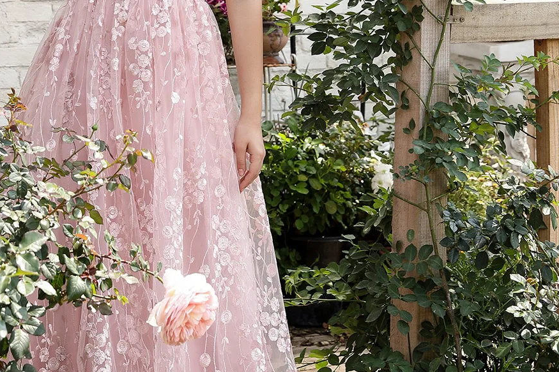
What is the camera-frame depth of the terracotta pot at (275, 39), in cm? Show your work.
Opposite edges: (272, 20), (272, 58)
Actual size across the view ≈ 13.6 cm
Size in pixels = 58 - 20 = 38 px
Focal length ≈ 1200 px
Depth = focal length * actual size / size in pixels = 1200 * 13.6 / 38 = 429.5 cm
